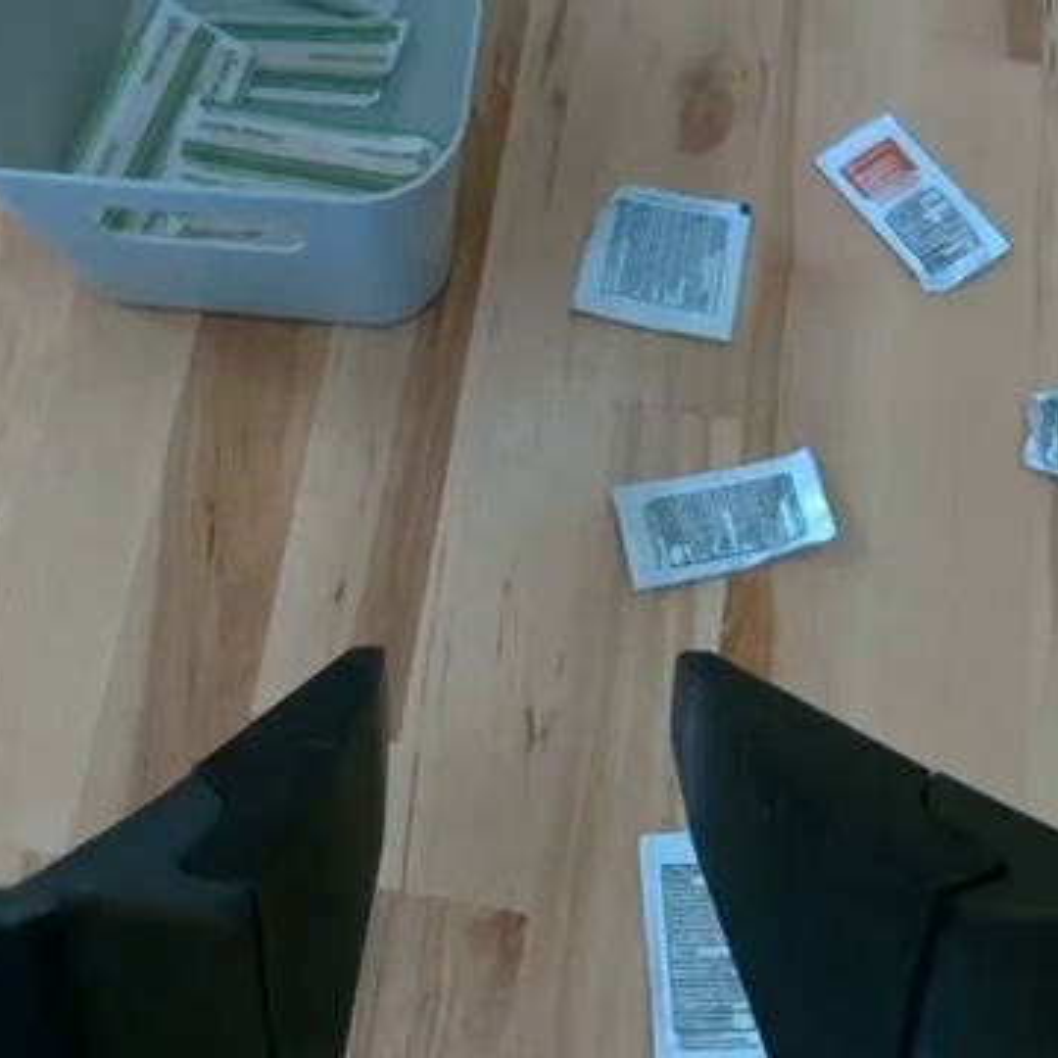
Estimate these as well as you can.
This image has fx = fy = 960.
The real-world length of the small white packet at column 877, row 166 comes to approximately six centimetres.
